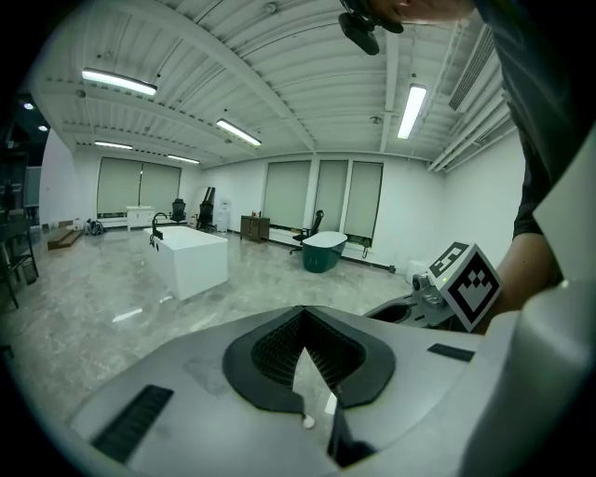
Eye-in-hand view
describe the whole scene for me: a fisheye view of a big, mostly empty room with white walls, a shiny marbled floor and long lights on the ceiling. there's a white island with a black faucet, a dark green bathtub-like piece, and some office chairs and cabinets near the back. a grey gripper fills the bottom of the view, with a person's arm and a black and white marker cube on the right.
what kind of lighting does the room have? bright ceiling strip lights
Which one is more in the foreground, the spot at pixel (304, 193) or the spot at pixel (207, 174)? the spot at pixel (304, 193)
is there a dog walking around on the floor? no, there isn't one
Check whether the white block at pixel (191, 262) lies at a greater depth than the spot at pixel (410, 175). Reply YES or NO. NO
